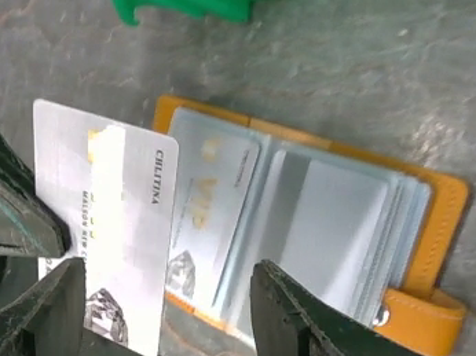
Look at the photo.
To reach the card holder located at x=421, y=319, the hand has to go right.
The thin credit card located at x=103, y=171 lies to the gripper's left.
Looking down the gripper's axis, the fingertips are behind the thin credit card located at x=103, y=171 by 36 mm.
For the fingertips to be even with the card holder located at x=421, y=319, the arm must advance 12 mm.
